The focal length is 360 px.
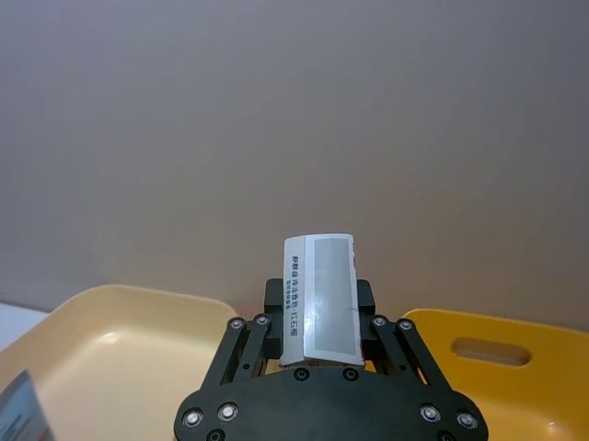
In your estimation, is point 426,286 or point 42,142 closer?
point 426,286

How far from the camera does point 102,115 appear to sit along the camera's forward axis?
0.410 m

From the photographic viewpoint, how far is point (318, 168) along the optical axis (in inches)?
14.47

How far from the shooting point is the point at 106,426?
403mm

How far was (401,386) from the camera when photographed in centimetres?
11.8

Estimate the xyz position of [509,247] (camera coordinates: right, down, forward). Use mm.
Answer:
(207, 27, 348)

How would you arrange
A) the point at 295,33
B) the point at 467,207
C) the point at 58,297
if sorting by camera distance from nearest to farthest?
the point at 295,33, the point at 467,207, the point at 58,297

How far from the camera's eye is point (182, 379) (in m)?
0.461

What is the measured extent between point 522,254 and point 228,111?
0.323 meters

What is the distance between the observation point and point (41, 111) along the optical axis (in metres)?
0.429

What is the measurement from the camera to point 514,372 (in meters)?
0.395

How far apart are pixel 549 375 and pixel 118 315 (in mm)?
553

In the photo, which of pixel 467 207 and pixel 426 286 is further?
pixel 426 286

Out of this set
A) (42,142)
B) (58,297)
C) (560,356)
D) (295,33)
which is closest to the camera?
(295,33)

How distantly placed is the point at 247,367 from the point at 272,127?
0.895 ft

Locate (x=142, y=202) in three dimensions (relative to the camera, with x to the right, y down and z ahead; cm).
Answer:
(-19.1, -2.2, 44.9)

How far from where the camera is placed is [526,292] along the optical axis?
1.188ft

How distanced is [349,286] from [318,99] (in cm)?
23.1

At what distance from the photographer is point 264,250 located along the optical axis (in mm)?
429

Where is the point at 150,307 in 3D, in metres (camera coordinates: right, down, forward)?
(-0.206, 0.124, 0.512)

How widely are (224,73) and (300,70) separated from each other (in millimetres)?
77

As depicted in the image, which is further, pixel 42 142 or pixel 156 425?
pixel 42 142

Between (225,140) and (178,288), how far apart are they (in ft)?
0.744
